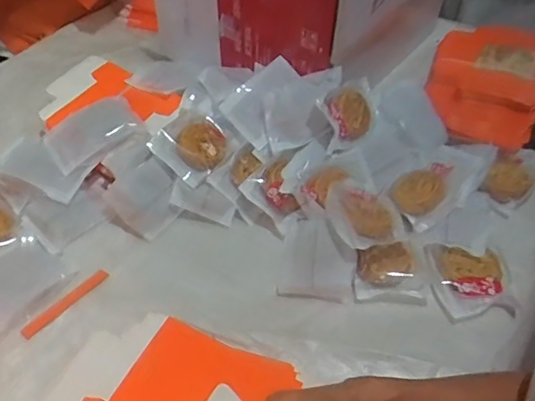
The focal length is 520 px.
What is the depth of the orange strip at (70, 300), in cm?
62.5
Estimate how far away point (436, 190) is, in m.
0.697
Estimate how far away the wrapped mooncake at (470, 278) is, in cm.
61.0
